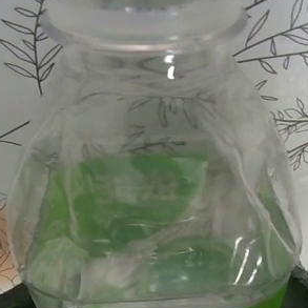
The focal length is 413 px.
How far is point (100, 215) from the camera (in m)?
0.084
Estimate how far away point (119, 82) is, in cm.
10.4
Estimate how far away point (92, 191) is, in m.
0.086
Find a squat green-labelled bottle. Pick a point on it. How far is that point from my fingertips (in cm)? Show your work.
Where the fingertips would meet: at (175, 266), depth ≈ 14.9 cm
Squat green-labelled bottle: at (155, 224), depth ≈ 8.4 cm
Forward = object depth - fingertip depth = 8.4 - 14.9 = -6.5 cm
Right of the fingertips ≈ -0.5 cm
Down from the fingertips ≈ -1.7 cm
Total distance = √(forward² + right² + down²) = √((-6.5)² + (-0.5)² + (-1.7)²) = 6.7 cm
